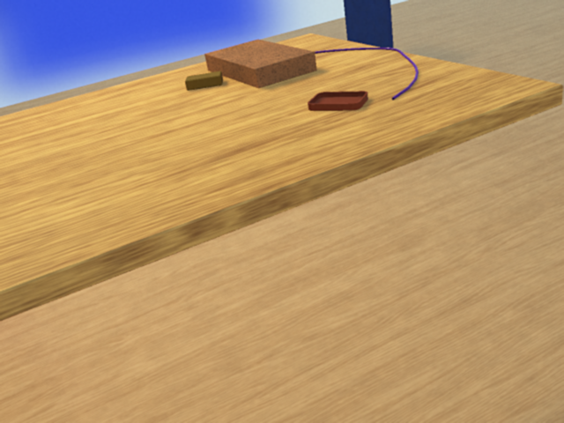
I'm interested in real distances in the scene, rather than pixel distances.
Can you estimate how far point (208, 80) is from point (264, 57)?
Approximately 11 cm.
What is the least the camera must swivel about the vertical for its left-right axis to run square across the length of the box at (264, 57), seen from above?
Approximately 26 deg.
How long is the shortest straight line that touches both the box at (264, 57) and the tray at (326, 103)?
Approximately 14 cm.
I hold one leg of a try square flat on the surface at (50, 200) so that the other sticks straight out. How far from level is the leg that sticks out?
Approximately 90 deg.
